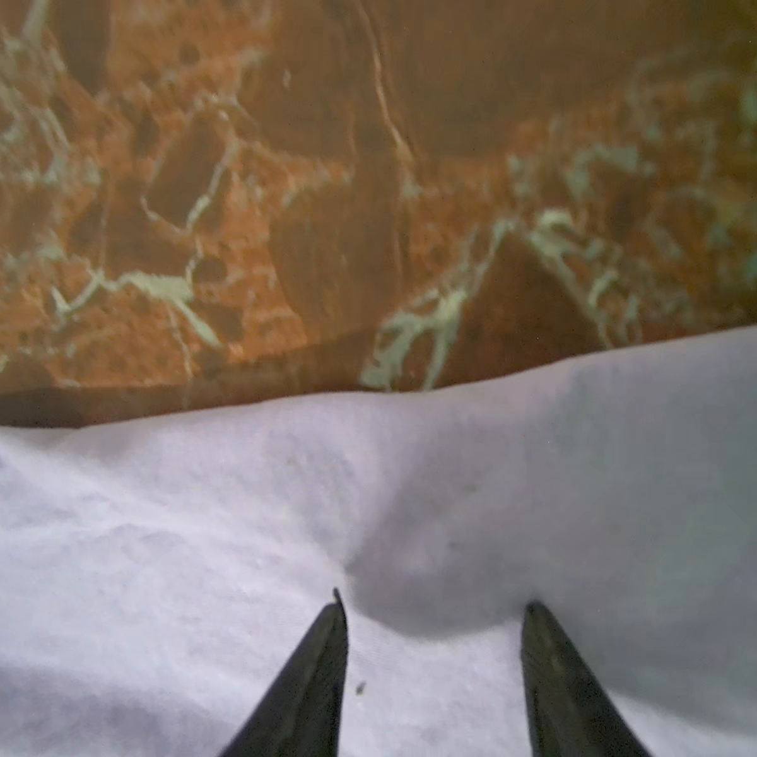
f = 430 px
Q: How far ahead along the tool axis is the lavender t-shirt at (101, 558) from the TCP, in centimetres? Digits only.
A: 3
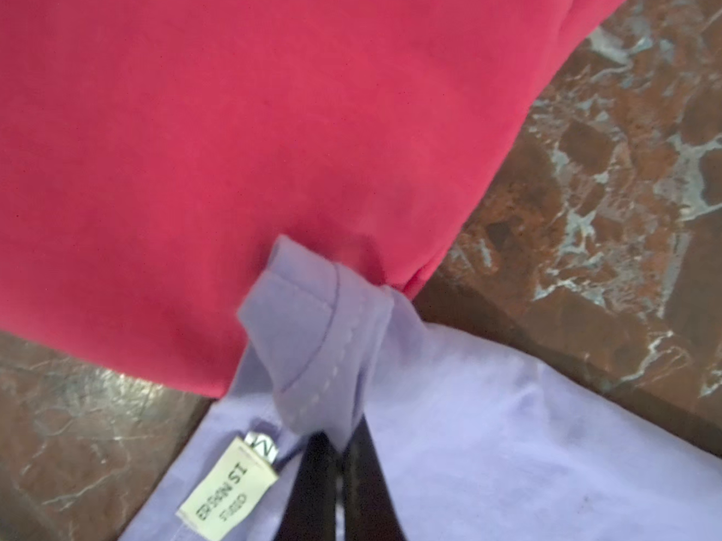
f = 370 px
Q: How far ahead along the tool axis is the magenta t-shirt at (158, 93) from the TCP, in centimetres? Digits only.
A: 2
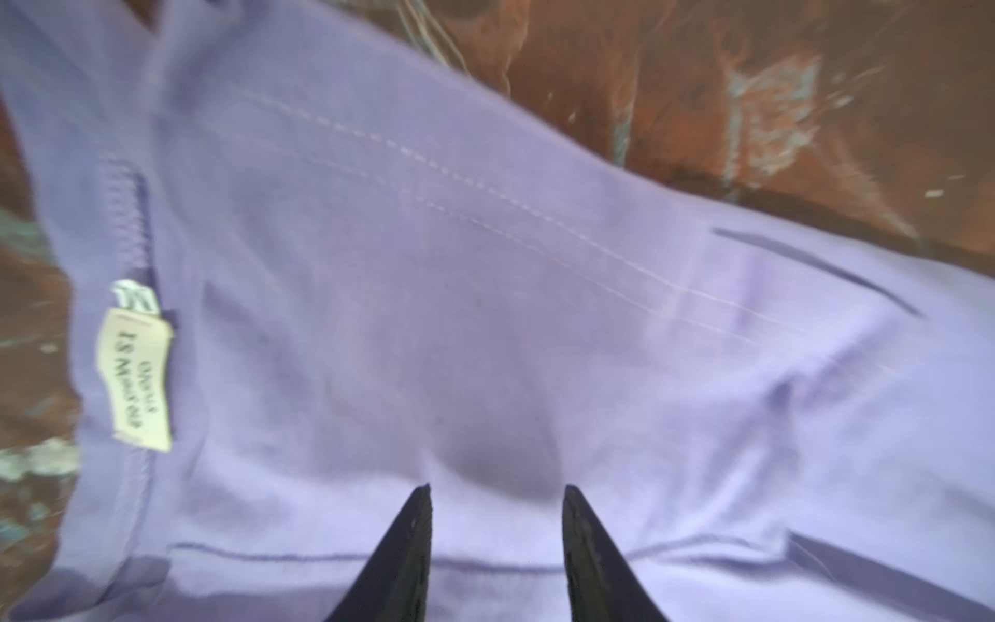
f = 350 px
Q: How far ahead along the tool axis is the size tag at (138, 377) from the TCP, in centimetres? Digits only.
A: 2
